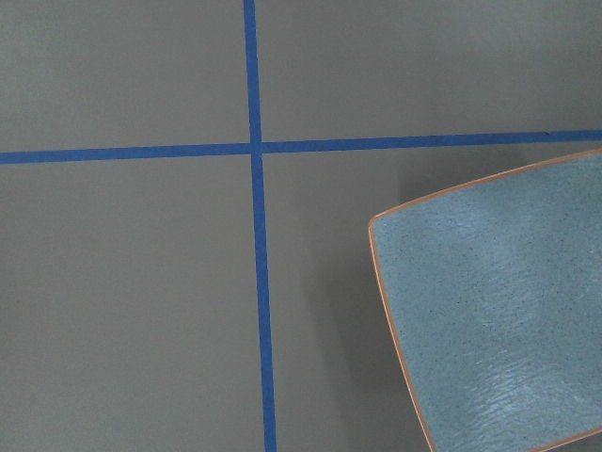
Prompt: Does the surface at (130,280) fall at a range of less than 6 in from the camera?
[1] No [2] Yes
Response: 1

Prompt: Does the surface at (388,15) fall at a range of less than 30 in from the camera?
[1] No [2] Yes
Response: 2

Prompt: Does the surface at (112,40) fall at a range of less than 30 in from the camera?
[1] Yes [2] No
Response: 1

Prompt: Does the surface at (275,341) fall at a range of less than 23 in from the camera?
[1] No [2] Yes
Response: 2

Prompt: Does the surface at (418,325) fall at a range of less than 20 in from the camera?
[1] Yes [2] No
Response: 1

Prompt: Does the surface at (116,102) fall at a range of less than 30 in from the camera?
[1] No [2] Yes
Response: 2

